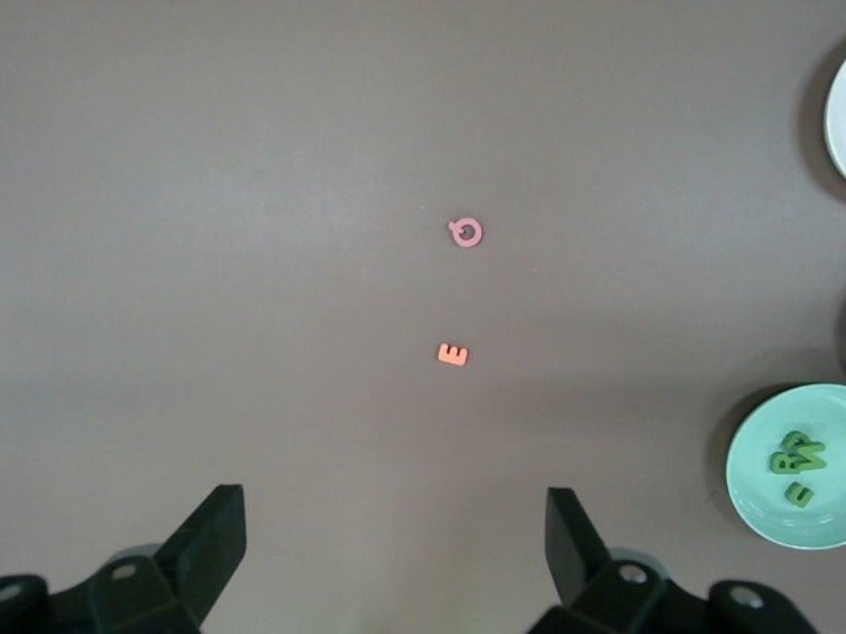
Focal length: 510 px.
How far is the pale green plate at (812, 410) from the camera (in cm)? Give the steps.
Physical span ≈ 18.4 cm
Edges: (785, 391), (785, 546)
Span in the image = 546 - 391 = 155 px
Depth = focal length * physical span / span in the image = 510 * 18.4 / 155 = 60.5 cm
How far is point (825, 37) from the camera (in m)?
0.544
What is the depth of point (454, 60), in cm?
56.8
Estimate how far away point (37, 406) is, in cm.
65.4
